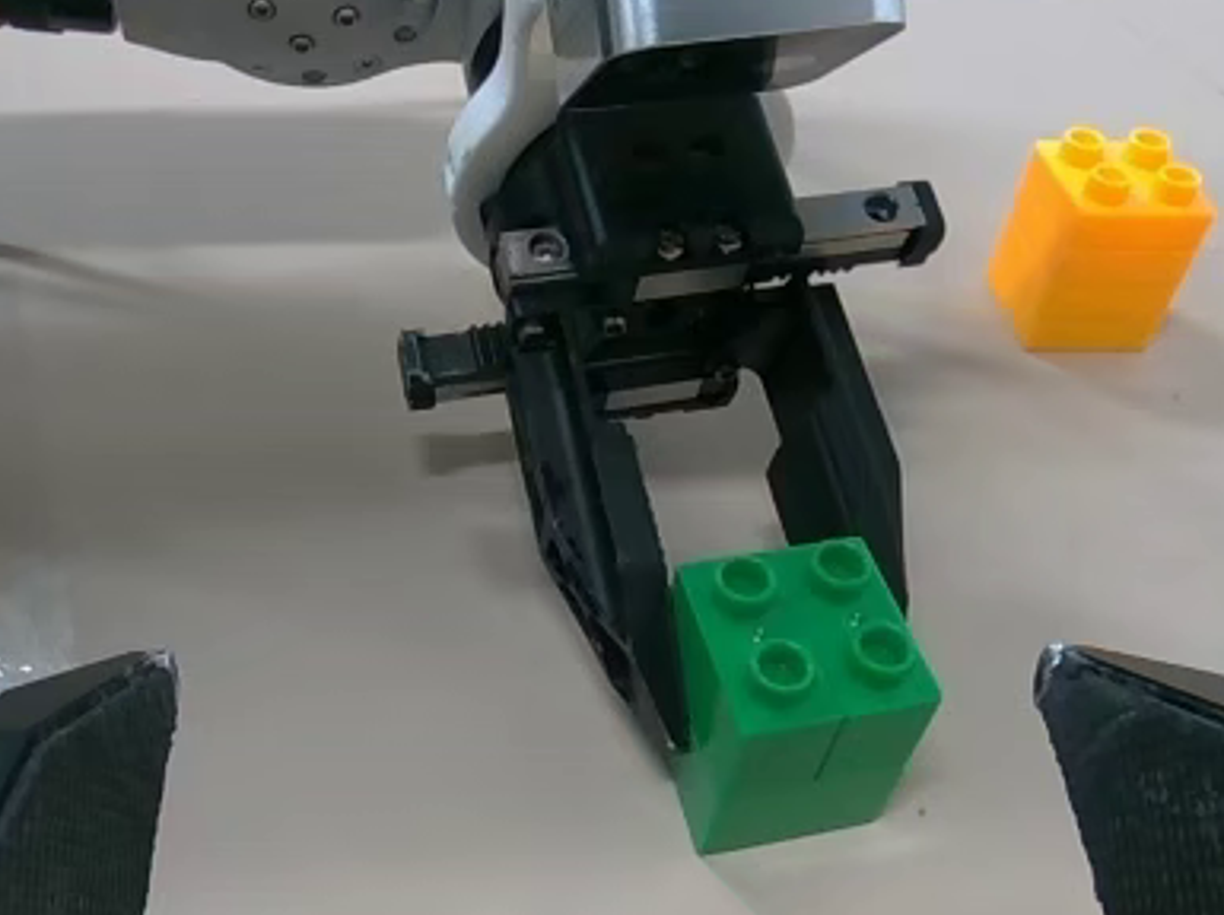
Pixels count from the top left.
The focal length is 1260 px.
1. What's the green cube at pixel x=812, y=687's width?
roughly 3.5 cm
